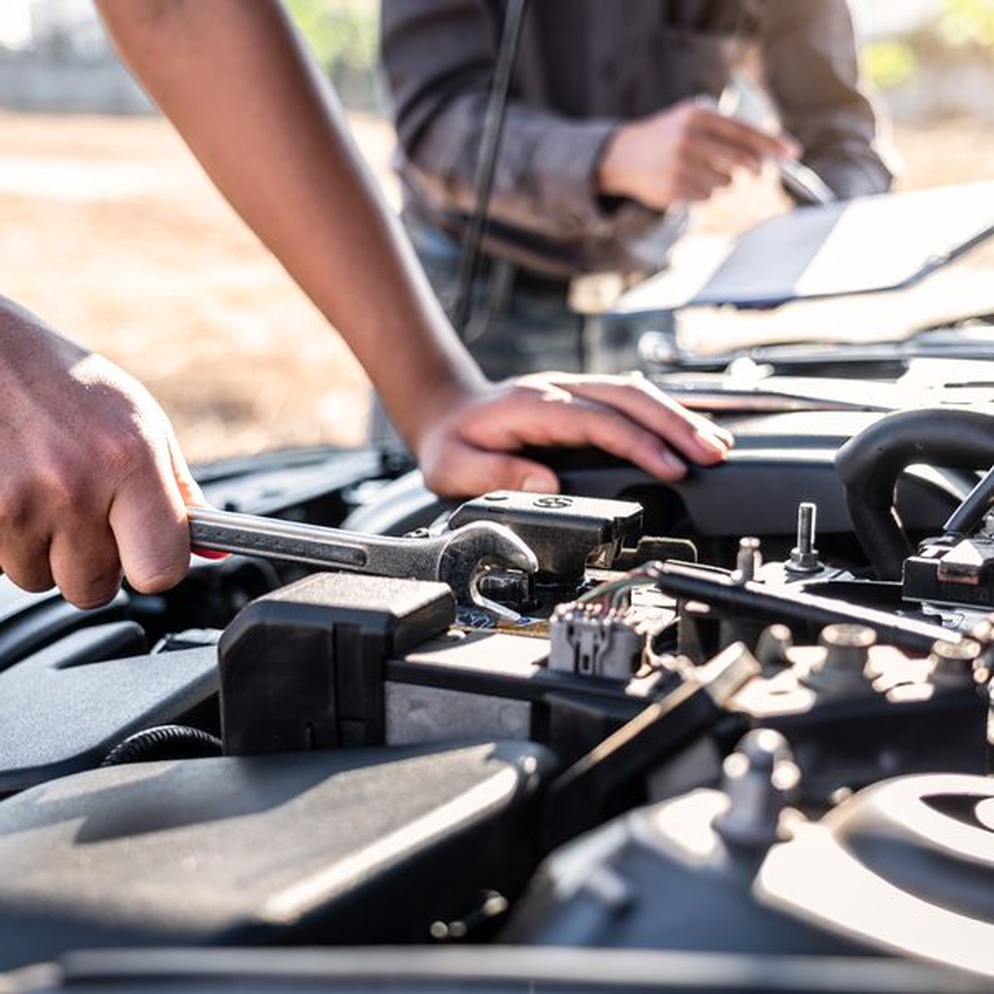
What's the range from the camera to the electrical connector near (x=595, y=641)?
Roughly 72.4 centimetres from the viewpoint.
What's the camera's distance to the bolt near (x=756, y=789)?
Maybe 61.4 centimetres.
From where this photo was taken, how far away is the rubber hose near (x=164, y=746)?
Roughly 82.7 centimetres.
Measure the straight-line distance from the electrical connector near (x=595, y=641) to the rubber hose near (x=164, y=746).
Close to 19.9 centimetres.
